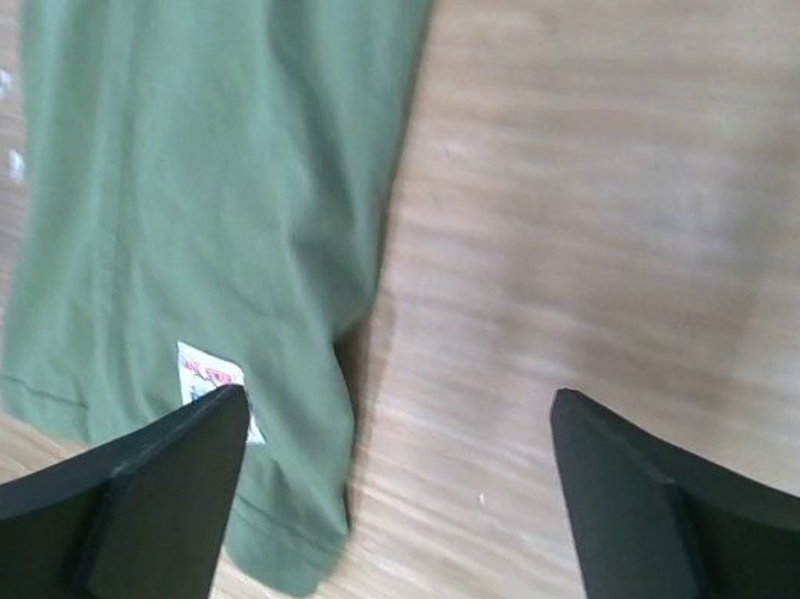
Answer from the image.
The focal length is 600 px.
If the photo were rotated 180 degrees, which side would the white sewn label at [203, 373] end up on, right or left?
right
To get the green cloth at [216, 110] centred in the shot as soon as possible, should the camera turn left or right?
left
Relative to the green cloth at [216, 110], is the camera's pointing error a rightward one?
yes
